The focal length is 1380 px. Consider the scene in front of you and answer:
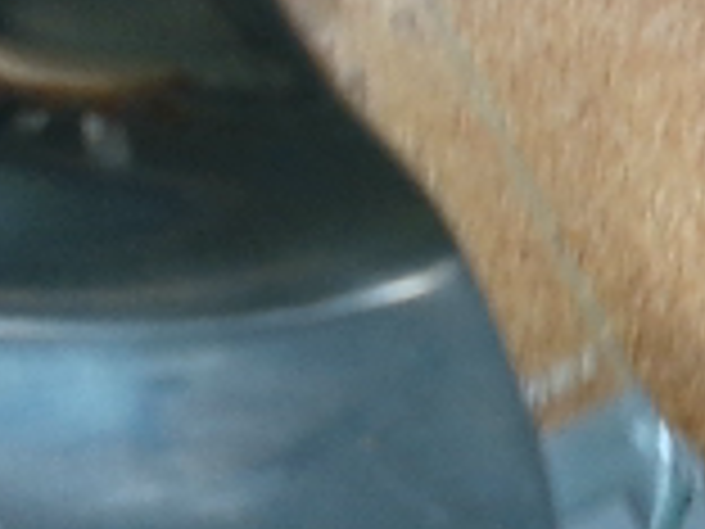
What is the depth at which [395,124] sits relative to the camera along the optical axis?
22.7cm

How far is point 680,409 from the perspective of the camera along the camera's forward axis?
0.781 ft

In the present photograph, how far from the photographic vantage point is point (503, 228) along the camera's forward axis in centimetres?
23.1

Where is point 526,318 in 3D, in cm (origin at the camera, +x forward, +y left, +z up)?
(23.3, -2.9, -0.9)

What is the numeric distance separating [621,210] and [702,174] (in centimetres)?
1.5

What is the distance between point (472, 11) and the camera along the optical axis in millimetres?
226

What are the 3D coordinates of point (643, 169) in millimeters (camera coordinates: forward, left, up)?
(232, -49, 16)

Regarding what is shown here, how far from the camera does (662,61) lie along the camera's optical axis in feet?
0.755

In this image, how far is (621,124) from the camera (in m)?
0.231

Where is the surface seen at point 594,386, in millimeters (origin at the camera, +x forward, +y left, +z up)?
(169, -29, -15)

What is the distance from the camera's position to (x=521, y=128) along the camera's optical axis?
0.229m

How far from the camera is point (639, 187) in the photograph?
0.762 ft

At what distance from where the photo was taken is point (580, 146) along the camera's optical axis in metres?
0.231

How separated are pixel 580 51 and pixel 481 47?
17 millimetres
